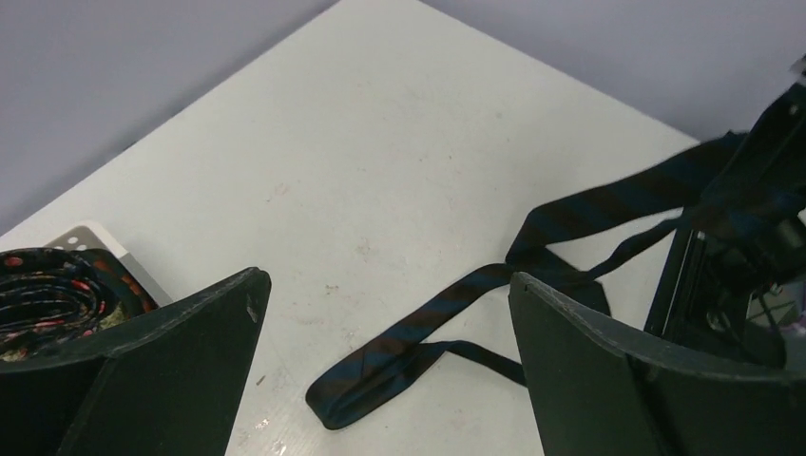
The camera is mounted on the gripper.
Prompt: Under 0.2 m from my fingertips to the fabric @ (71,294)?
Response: no

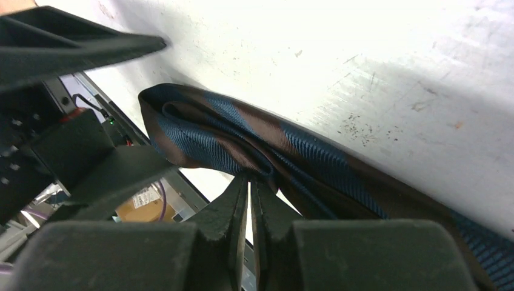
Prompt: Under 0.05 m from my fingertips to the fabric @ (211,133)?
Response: yes

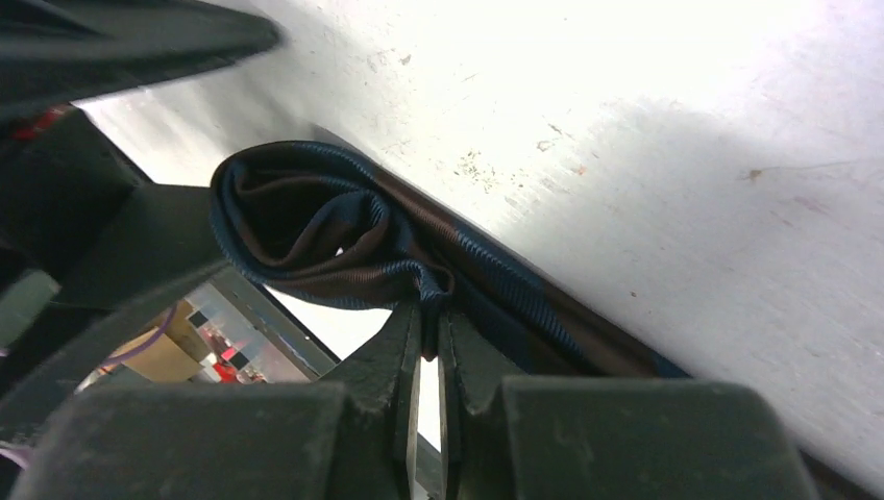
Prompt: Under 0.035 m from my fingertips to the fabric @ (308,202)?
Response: no

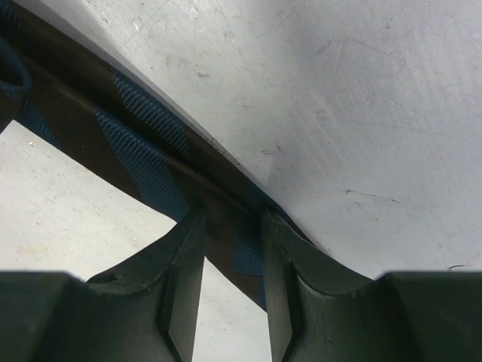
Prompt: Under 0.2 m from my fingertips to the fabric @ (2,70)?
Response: yes

